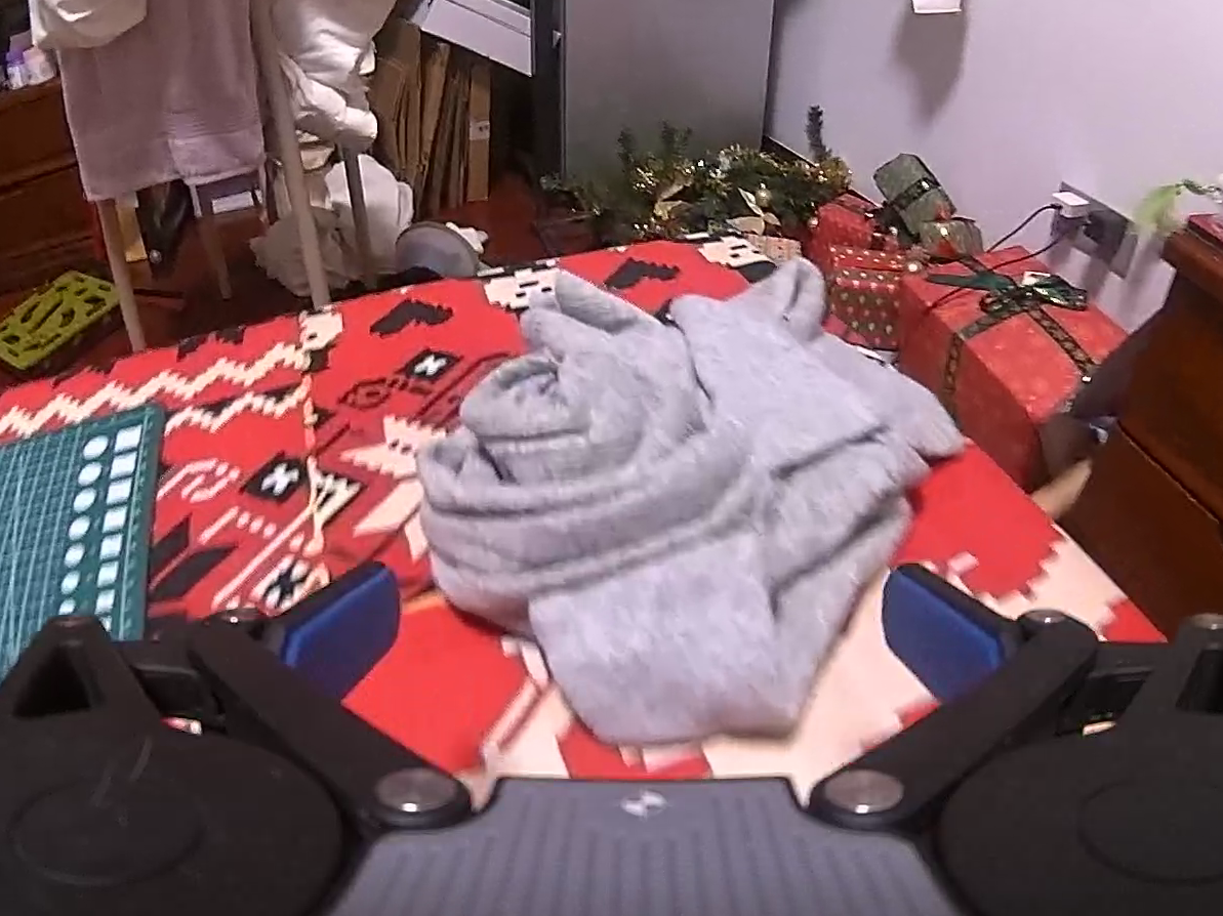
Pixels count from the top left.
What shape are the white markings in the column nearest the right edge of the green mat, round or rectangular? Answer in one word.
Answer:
Rectangular
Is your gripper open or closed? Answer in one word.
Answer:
Open
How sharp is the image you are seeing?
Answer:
The image is somewhat soft and slightly blurry, but the main objects are still easy to make out.
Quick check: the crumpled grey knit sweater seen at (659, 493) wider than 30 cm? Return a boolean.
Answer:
false
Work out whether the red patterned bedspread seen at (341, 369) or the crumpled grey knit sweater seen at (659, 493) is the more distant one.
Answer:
the red patterned bedspread
